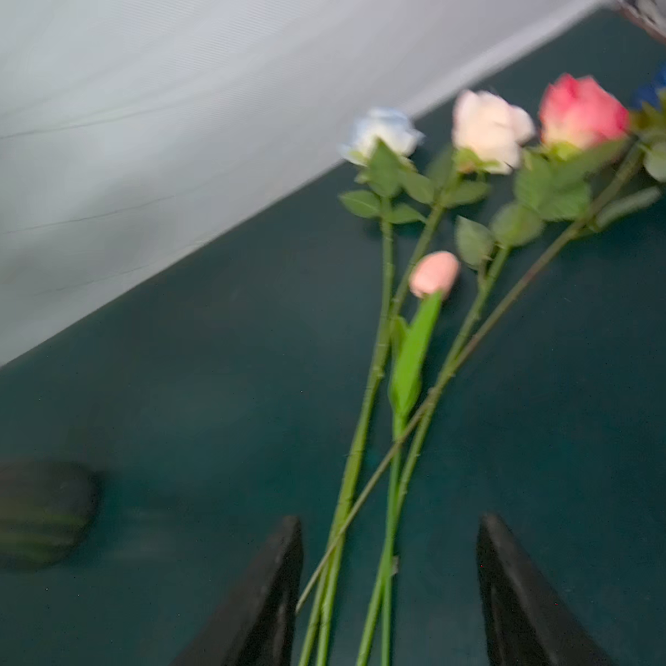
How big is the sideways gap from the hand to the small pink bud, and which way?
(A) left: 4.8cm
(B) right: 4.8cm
B
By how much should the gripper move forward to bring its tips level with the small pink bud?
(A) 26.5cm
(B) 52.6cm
A
